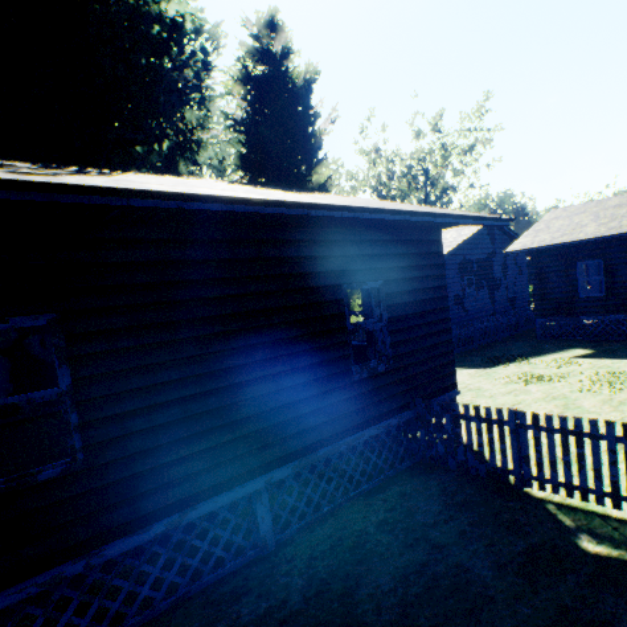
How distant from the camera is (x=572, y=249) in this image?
737 inches

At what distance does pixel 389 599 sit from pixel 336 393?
2.92 meters

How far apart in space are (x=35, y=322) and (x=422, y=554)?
5.15 m

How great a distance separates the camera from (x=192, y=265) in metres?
5.32

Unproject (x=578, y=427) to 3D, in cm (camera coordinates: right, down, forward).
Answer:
(371, 160, 570)

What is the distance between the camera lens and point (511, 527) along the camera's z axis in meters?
5.53

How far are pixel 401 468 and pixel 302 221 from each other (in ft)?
16.1

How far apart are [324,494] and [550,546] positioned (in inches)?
140

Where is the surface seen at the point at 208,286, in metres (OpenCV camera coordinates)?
(-1.32, -0.34, 5.44)

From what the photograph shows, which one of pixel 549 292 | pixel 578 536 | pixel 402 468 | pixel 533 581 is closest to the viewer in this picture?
pixel 533 581

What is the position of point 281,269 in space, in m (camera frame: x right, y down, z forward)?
(-0.46, -0.64, 6.18)

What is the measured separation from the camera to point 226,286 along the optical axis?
18.4ft

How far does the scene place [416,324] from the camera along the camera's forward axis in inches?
322

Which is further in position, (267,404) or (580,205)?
(580,205)

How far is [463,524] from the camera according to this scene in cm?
576

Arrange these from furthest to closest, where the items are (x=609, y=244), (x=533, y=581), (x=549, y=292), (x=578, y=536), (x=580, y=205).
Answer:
(x=580, y=205), (x=549, y=292), (x=609, y=244), (x=578, y=536), (x=533, y=581)

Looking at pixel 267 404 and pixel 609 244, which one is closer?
pixel 267 404

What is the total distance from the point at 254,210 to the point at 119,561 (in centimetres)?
409

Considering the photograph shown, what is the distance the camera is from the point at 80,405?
14.6 feet

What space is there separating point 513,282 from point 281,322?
24202 millimetres

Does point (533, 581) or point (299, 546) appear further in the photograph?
point (299, 546)

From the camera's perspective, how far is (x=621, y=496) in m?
5.42

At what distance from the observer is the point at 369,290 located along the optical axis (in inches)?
409
